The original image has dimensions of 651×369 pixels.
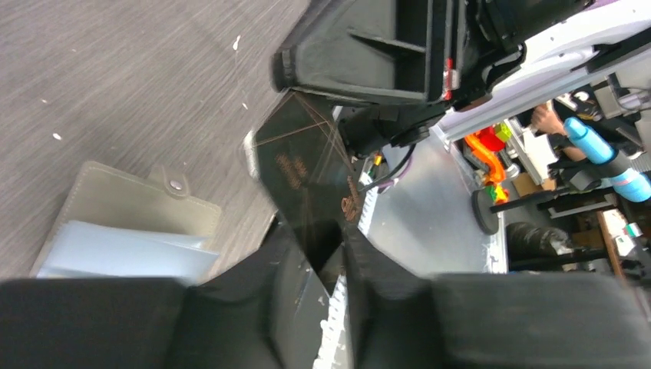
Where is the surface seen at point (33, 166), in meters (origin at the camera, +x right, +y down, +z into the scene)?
(-0.208, -0.013, 0.234)

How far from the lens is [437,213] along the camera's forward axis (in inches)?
25.28

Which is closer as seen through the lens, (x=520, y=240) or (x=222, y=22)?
(x=222, y=22)

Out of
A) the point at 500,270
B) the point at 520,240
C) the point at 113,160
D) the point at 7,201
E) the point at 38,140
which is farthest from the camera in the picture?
the point at 520,240

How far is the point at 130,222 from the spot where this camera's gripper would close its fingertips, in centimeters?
16.7

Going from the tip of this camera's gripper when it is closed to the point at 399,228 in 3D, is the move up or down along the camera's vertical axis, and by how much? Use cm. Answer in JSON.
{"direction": "down", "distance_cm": 5.1}

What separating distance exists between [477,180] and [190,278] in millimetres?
768

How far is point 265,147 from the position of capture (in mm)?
108

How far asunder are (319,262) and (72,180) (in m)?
0.23

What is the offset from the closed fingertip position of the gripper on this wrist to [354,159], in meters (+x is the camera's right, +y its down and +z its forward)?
(0.046, -0.057, 0.348)

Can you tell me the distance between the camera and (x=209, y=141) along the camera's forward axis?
0.34 metres

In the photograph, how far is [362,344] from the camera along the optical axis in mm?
79

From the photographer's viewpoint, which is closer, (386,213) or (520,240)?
(386,213)

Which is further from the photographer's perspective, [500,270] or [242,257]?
[500,270]

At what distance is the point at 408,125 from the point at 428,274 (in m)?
0.27

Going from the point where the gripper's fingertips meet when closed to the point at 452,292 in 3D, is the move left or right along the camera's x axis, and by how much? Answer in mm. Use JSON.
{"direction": "right", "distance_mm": 16}

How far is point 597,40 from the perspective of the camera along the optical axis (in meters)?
0.34

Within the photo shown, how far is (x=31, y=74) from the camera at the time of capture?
0.823 feet

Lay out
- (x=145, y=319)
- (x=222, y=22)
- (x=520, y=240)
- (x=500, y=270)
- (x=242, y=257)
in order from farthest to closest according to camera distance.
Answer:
(x=520, y=240) → (x=500, y=270) → (x=222, y=22) → (x=242, y=257) → (x=145, y=319)

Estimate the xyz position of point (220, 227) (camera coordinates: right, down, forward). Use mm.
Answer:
(-101, 40, 319)

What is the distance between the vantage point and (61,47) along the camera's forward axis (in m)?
0.27

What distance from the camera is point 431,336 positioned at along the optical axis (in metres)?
0.04

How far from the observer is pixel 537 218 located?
426.3cm

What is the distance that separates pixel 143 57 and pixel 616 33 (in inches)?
18.75

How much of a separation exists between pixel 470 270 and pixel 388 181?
28.3cm

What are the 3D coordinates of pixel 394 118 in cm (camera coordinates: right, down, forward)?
(8.6, -8.4, 41.2)

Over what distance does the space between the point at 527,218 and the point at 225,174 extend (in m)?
4.44
